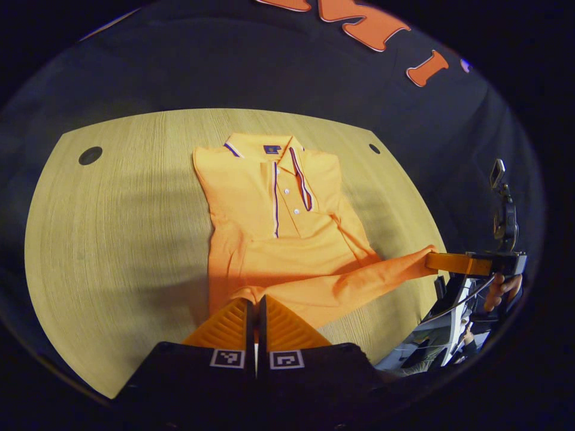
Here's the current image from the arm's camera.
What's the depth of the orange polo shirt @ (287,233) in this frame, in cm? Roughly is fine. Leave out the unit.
31
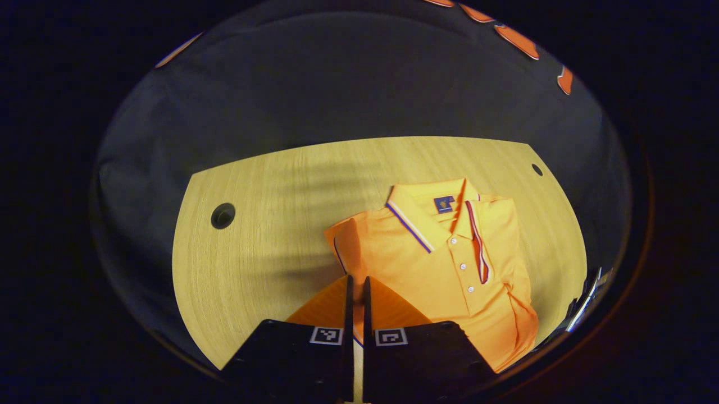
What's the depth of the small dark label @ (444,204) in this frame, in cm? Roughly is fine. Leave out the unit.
29
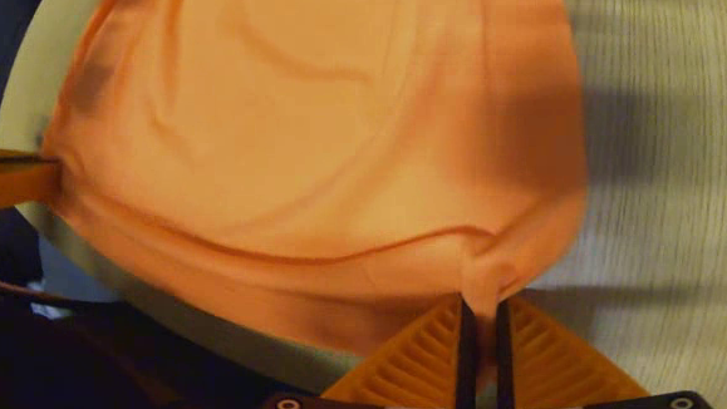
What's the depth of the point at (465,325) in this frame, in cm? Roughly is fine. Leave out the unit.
12
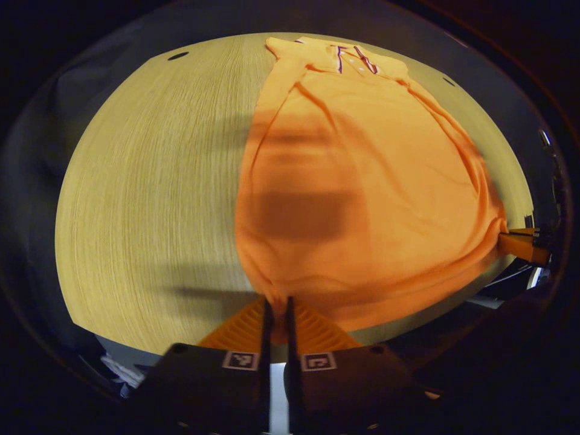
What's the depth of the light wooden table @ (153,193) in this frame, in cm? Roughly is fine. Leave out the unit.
15
